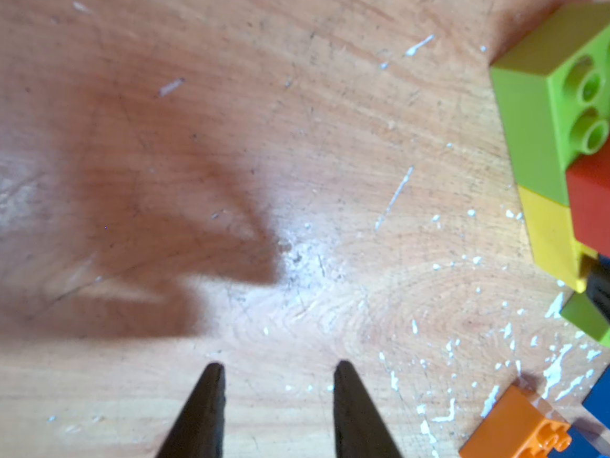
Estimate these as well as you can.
forward reach from the fingertips to the yellow brick seen at (565,257) (m)	0.048
the yellow brick seen at (565,257) side relative to gripper (left/right)	right
the orange brick seen at (506,450) forward separation from the jaw tips along the gripper's pointing direction (m)	0.040
